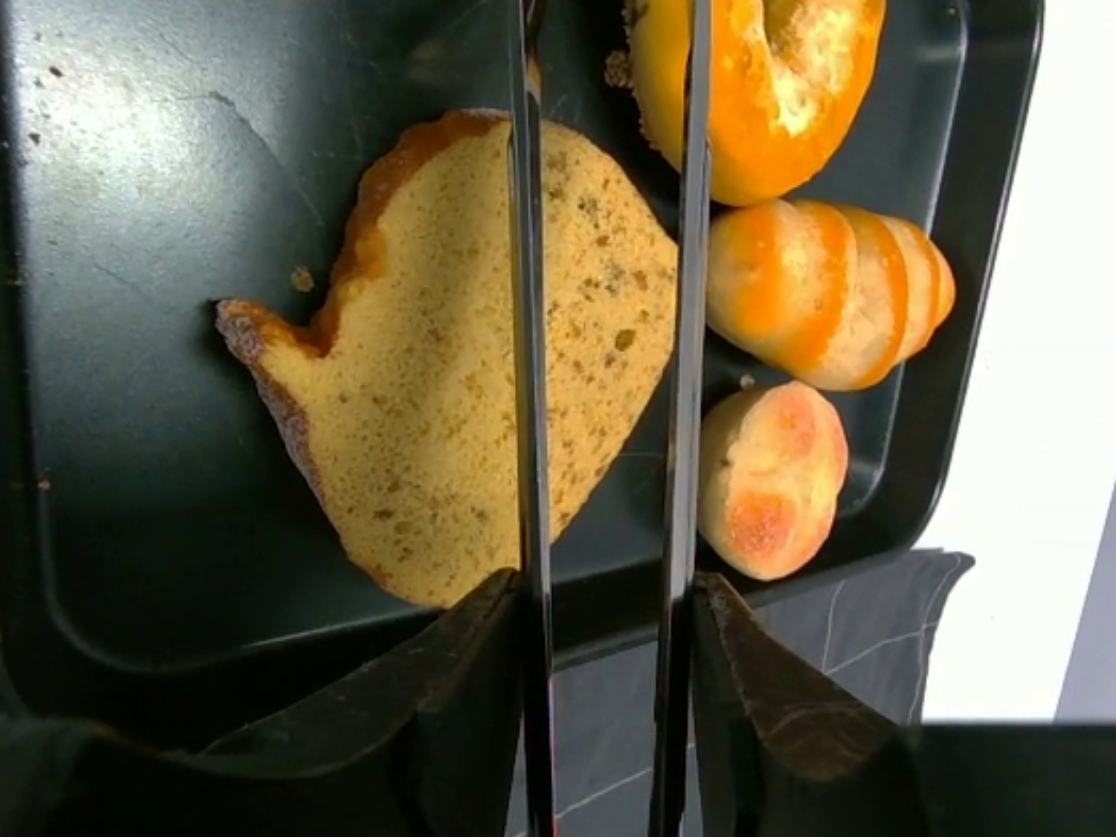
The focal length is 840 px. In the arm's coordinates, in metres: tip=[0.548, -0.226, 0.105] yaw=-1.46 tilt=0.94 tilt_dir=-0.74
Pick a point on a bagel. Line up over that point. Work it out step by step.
Bagel: at (793, 39)
Spot straight below the gripper: (432, 514)
Offset right in the picture ≈ 0.101 m
Offset up in the picture ≈ 0.106 m
Picture right, in the arm's axes = (cos(yaw), sin(yaw)) = (cos(-1.46), sin(-1.46)) = (0.111, -0.994)
Picture up, in the arm's axes = (-sin(yaw), cos(yaw)) = (0.994, 0.111)
Move = offset right × picture right + offset up × picture up = 0.101 × (0.111, -0.994) + 0.106 × (0.994, 0.111) = (0.117, -0.089) m
Goal = tip + move = (0.548, -0.226) + (0.117, -0.089) = (0.665, -0.315) m
Length of the move = √(0.117² + (-0.089)²) = 0.147 m
Lined up to begin with (within 0.02 m)? 0.147 ≥ 0.02, so no
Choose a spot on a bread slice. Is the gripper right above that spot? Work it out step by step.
Bread slice: at (390, 401)
Spot straight below the gripper: (432, 514)
Offset right in the picture ≈ -0.008 m
Offset up in the picture ≈ 0.027 m
Picture right, in the arm's axes = (cos(yaw), sin(yaw)) = (cos(-1.46), sin(-1.46)) = (0.111, -0.994)
Picture up, in the arm's axes = (-sin(yaw), cos(yaw)) = (0.994, 0.111)
Move = offset right × picture right + offset up × picture up = -0.008 × (0.111, -0.994) + 0.027 × (0.994, 0.111) = (0.026, 0.011) m
Goal = tip + move = (0.548, -0.226) + (0.026, 0.011) = (0.574, -0.215) m
Length of the move = √(0.026² + 0.011²) = 0.028 m
Lined up (within 0.02 m)? 0.028 ≥ 0.02, so no
